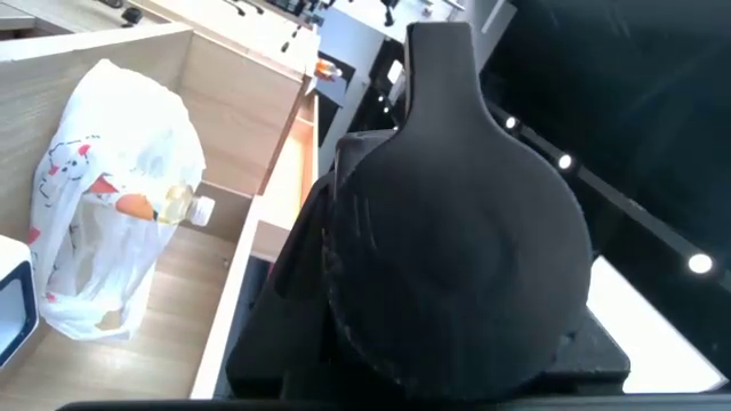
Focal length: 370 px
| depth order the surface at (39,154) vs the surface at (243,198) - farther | The surface at (243,198) |
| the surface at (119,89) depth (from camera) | 16.4 inches |
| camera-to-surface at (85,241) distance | 22.3 inches |
